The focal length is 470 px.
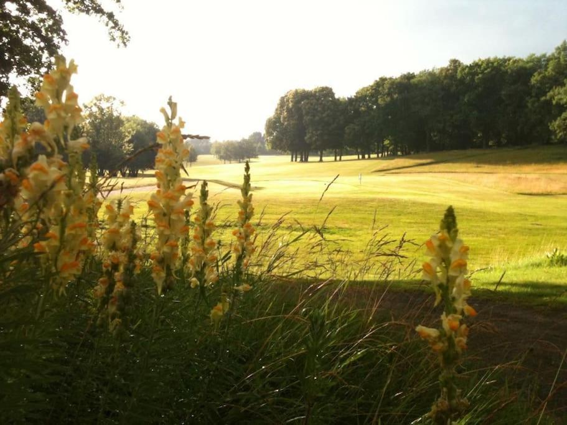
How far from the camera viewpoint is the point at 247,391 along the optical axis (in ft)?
8.04

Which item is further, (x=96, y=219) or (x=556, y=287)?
(x=556, y=287)

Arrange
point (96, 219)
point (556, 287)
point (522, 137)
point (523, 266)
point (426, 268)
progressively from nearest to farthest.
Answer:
point (426, 268) < point (96, 219) < point (556, 287) < point (523, 266) < point (522, 137)

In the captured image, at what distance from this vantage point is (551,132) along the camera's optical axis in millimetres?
58594

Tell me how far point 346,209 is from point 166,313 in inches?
774

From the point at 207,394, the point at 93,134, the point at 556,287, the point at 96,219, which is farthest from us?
the point at 93,134

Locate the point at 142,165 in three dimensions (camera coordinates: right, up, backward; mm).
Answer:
(-16333, 5468, -53844)

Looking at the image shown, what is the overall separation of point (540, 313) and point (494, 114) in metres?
63.3

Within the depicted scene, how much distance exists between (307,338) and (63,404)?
117 cm

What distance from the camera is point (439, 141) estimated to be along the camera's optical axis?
6956 centimetres

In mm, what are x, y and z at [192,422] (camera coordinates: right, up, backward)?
(-423, -973, -2154)

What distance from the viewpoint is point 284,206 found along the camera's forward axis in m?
22.3

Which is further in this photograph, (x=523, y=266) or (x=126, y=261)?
(x=523, y=266)

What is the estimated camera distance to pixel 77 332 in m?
2.29

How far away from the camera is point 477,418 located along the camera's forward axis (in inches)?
110

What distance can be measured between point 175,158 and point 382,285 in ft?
17.3

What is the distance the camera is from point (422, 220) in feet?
61.2

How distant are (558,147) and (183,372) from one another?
213 feet

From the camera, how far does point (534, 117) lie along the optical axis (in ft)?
188

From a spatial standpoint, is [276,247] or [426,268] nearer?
[426,268]

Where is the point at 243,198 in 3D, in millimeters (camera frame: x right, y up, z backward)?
(-292, 105, -3418)

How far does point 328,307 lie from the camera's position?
382 centimetres

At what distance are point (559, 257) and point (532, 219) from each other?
11175 mm
